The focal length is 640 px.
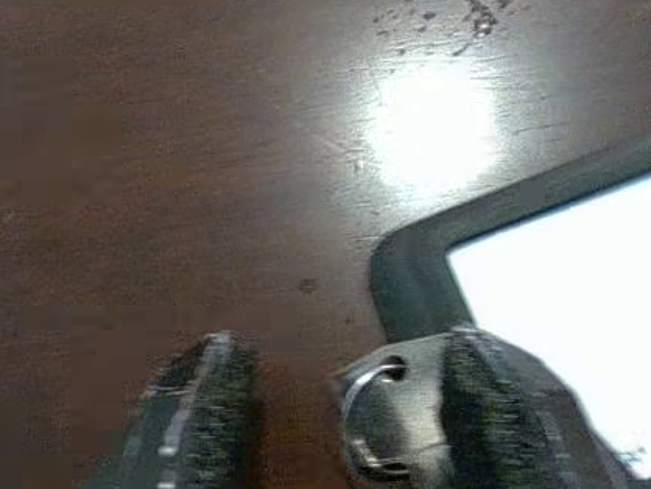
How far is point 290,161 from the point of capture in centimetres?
13.5

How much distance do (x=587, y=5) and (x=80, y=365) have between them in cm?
13.1

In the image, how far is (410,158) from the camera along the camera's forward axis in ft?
0.44

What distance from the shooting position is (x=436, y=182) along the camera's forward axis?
131mm

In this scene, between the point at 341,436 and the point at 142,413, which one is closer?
the point at 142,413

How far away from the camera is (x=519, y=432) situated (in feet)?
0.25

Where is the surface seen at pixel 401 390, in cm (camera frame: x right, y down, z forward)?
(1.3, 2.6, 11.4)

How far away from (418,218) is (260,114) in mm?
41

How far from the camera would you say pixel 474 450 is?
86mm

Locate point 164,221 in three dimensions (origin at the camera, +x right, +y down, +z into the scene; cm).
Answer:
(-3.4, -0.5, 13.3)

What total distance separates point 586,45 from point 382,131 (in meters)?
0.05

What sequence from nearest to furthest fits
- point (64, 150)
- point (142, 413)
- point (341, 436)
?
point (142, 413)
point (341, 436)
point (64, 150)

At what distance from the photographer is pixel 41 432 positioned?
4.71 inches

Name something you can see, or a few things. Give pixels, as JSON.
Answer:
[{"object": "key ring", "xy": [377, 419]}]

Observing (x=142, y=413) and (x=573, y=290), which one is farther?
(x=573, y=290)

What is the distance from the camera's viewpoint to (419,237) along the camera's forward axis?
0.405ft

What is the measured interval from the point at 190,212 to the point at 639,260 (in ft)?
0.28

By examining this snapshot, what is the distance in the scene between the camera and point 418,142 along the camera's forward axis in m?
0.13
